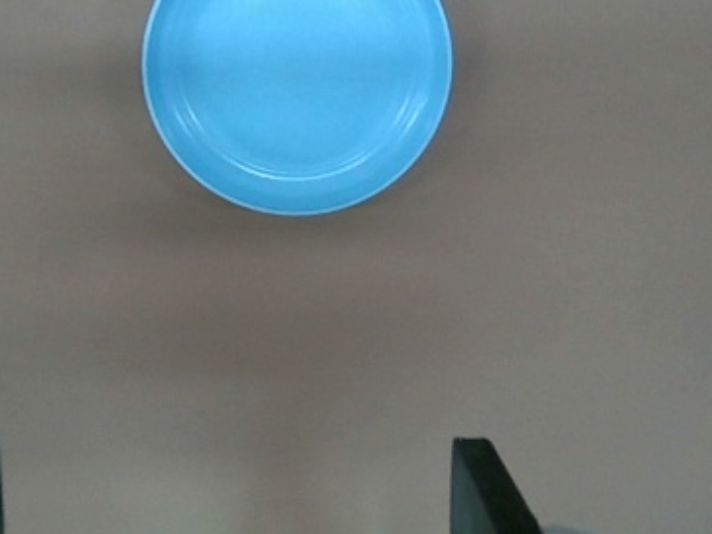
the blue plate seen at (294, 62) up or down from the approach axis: up
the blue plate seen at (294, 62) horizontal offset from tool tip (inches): 0.9 right
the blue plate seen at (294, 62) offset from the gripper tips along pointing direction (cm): 34.8
